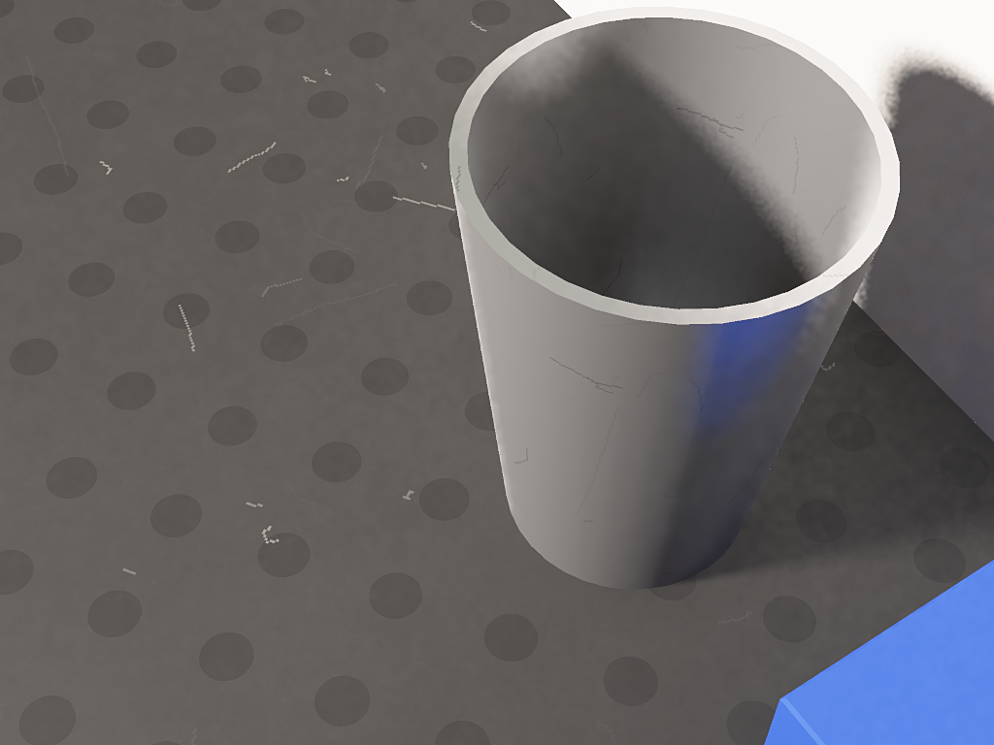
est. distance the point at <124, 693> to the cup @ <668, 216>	141 millimeters
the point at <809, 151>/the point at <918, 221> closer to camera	The point at <809, 151>
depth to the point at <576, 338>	249 millimeters
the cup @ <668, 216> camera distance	314 millimeters
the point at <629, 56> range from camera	287 millimeters
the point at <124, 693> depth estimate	306 millimeters
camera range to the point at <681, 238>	316 millimeters
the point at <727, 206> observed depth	306 millimeters
